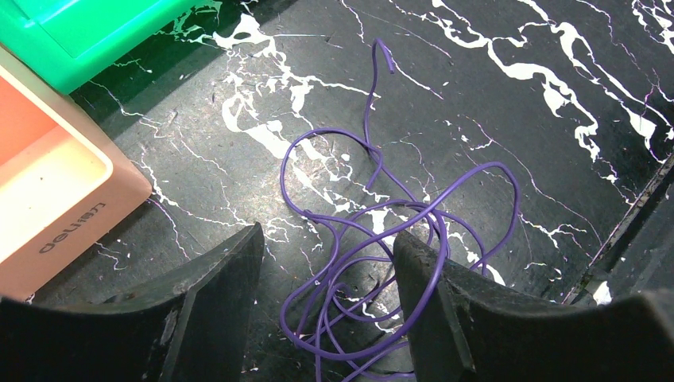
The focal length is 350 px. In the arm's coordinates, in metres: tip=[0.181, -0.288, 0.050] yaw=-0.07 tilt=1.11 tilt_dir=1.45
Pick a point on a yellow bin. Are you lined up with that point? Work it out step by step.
Yellow bin: pixel (73, 204)
Spot straight below the gripper: (318, 242)
Offset right in the image ≈ -0.101 m
Offset up in the image ≈ 0.009 m
Image right, in the arm's axes = (cos(yaw), sin(yaw)) = (cos(-0.07), sin(-0.07)) = (0.998, -0.070)
Image up, in the arm's axes = (-sin(yaw), cos(yaw)) = (0.070, 0.998)
Move = offset right × image right + offset up × image up = -0.101 × (0.998, -0.070) + 0.009 × (0.070, 0.998) = (-0.100, 0.016) m
Target = tip + move = (0.181, -0.288) + (-0.100, 0.016) = (0.081, -0.272) m
Distance to move = √((-0.100)² + 0.016²) = 0.101 m
Lined up (within 0.02 m)? 0.101 ≥ 0.02, so no
